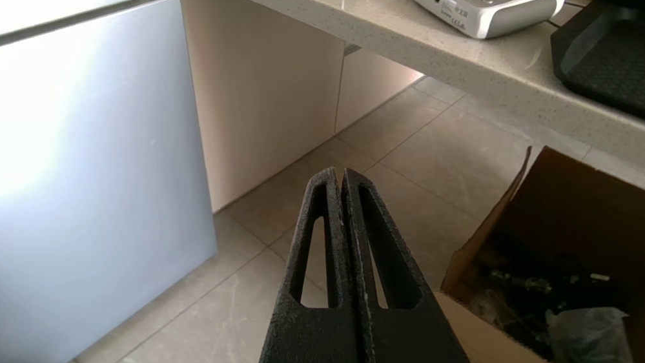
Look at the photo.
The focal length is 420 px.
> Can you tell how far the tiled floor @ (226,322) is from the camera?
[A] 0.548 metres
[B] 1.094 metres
[B] 1.094 metres
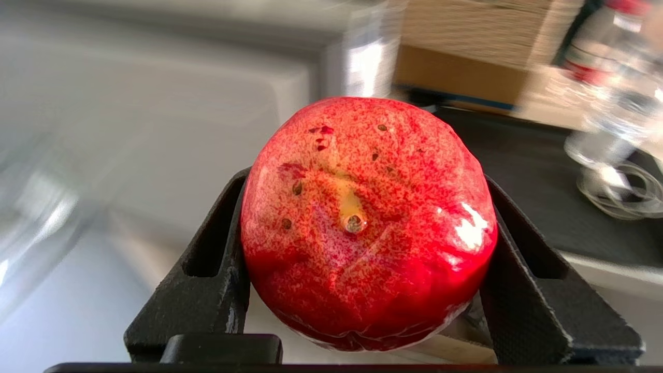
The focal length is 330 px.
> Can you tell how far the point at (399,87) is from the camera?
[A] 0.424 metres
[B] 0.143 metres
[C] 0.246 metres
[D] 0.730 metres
[D] 0.730 metres
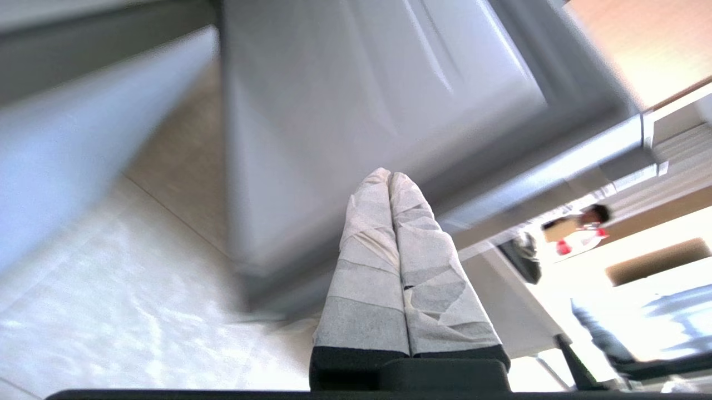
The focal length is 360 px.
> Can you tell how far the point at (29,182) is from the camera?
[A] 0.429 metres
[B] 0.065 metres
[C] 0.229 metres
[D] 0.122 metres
[A] 0.429 metres
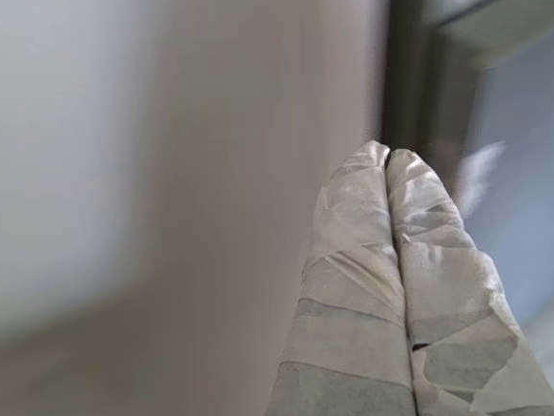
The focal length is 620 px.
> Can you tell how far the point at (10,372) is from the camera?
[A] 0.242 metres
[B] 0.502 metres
[B] 0.502 metres
